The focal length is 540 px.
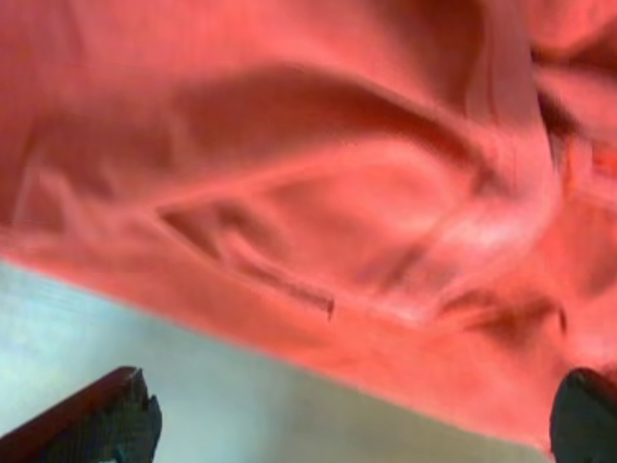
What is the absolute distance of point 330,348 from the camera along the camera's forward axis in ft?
0.764

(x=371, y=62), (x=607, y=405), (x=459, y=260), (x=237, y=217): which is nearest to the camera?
(x=607, y=405)

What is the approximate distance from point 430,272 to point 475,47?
0.256 ft

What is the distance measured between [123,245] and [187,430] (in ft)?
0.449

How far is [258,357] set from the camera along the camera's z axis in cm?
25.8

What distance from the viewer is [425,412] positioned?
231 mm

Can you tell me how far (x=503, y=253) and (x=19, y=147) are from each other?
0.177 metres

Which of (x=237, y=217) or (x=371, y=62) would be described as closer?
(x=371, y=62)

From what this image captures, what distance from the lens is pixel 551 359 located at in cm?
19.1

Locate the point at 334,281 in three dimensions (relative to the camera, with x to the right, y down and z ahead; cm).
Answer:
(1.1, 2.0, 20.7)

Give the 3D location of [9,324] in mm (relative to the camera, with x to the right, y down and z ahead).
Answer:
(-181, 57, 339)

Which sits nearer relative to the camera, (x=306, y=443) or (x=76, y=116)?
(x=76, y=116)

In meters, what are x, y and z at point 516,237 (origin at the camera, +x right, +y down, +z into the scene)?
(0.068, 0.002, 0.169)

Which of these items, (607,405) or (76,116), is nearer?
(607,405)

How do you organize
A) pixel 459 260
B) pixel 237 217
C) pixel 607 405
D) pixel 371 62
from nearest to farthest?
pixel 607 405 → pixel 371 62 → pixel 459 260 → pixel 237 217

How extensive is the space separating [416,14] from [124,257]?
169mm

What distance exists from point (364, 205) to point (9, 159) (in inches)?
5.19

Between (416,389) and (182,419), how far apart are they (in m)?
0.156

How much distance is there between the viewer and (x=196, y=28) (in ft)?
0.575

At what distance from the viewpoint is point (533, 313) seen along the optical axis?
7.24 inches

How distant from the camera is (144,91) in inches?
7.47

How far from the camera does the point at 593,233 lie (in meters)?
0.160

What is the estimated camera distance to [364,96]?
165 millimetres
